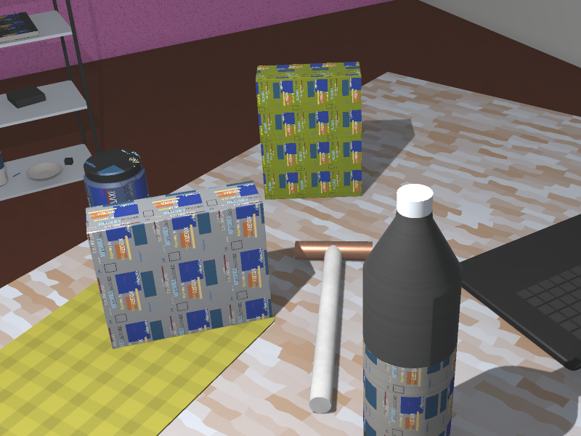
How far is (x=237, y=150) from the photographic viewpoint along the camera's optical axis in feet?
9.754

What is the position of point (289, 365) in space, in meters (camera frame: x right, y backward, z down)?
(-0.001, -0.940, 0.177)

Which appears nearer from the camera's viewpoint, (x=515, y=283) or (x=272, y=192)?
(x=515, y=283)

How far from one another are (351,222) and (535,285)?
0.986ft

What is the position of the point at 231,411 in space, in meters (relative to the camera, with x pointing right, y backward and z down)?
(-0.067, -0.881, 0.217)

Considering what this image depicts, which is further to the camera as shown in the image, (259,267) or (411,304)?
(259,267)

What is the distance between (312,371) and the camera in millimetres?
906

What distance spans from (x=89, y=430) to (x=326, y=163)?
56.9 centimetres

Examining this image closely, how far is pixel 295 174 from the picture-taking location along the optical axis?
1.254 meters

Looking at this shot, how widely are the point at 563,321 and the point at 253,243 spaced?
1.290 feet

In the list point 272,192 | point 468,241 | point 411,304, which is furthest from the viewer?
point 272,192

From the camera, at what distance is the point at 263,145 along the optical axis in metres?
1.228

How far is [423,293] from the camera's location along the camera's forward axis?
2.169 ft

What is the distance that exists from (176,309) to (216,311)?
0.170 feet

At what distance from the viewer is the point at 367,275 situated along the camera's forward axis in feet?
2.262

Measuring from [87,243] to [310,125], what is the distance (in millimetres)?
386

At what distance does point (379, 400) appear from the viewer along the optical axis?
29.14 inches

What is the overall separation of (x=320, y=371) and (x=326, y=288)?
0.157 meters

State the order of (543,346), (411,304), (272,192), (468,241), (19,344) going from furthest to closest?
1. (272,192)
2. (468,241)
3. (19,344)
4. (543,346)
5. (411,304)

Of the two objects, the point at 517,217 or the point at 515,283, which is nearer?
the point at 515,283

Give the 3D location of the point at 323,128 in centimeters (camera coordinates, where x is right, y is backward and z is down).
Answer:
(5.1, -121.1, -13.7)

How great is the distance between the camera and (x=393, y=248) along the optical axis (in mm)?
666

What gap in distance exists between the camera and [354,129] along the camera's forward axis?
3.973ft
